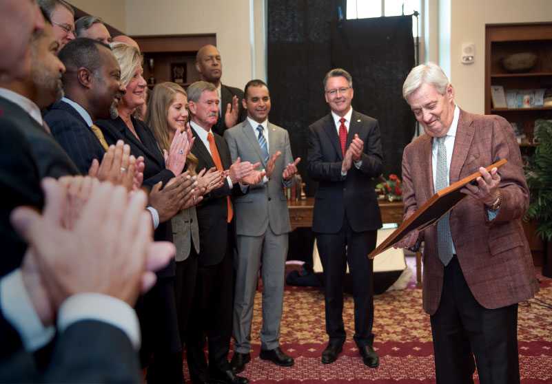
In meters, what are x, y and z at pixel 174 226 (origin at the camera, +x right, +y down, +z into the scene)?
(-0.52, 0.17, 2.44)

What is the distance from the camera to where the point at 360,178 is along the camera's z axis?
11.3 feet

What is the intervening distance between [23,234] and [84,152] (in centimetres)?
99

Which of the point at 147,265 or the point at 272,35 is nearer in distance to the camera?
the point at 147,265

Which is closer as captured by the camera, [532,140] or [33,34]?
[33,34]

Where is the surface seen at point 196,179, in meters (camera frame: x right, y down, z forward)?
(-0.37, -0.06, 2.23)

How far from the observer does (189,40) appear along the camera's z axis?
6129mm

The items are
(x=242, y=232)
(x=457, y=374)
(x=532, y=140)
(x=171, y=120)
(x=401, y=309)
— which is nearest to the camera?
(x=457, y=374)

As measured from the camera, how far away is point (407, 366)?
10.2ft

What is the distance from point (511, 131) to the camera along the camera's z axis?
77.2 inches

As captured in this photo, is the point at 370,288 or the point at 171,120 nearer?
the point at 171,120

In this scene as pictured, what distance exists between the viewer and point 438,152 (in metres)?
2.09

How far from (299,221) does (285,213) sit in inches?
58.3

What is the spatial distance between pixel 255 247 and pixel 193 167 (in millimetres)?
865

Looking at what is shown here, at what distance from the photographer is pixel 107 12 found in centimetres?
547

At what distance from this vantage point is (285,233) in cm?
347

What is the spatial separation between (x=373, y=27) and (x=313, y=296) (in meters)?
3.56

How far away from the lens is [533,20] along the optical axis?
5.86 meters

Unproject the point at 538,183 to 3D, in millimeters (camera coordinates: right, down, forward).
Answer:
(2869, -94, 5215)

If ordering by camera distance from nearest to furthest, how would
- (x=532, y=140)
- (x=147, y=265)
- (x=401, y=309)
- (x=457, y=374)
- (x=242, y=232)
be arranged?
(x=147, y=265)
(x=457, y=374)
(x=242, y=232)
(x=401, y=309)
(x=532, y=140)

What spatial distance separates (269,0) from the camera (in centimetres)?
630

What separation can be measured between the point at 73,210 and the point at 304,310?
408 centimetres

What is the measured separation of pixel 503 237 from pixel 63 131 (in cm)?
167
